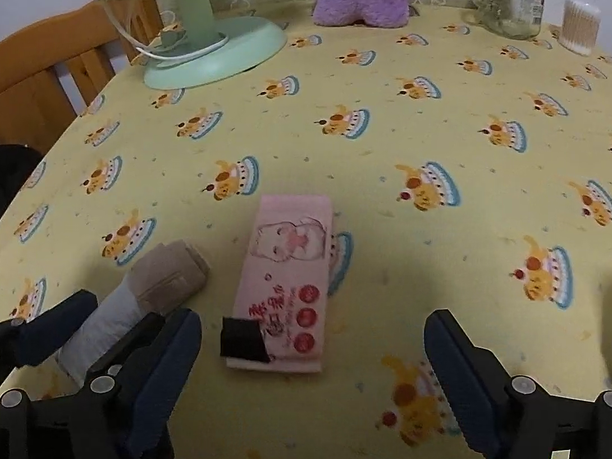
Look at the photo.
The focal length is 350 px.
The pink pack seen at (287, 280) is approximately 1.6 in in width.
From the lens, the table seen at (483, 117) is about 9.1 in away.
